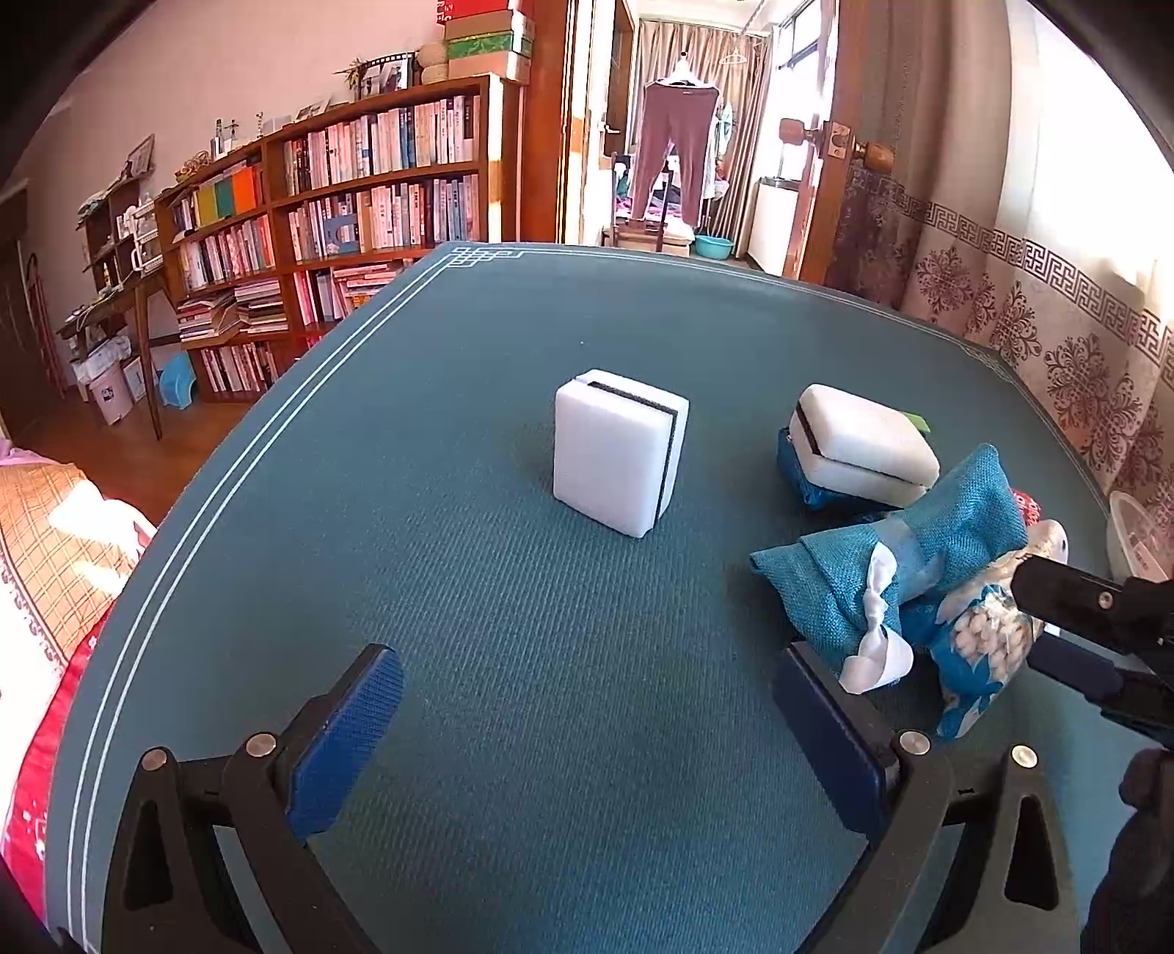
Prompt: Estimate how far from the lens the white sponge near column 617, row 428 is. Give it in metres.
Response: It's roughly 0.153 metres from the lens.

Prompt: Does the white sponge near column 617, row 428 fit in 0.1 metres of space side to side?
Response: Yes

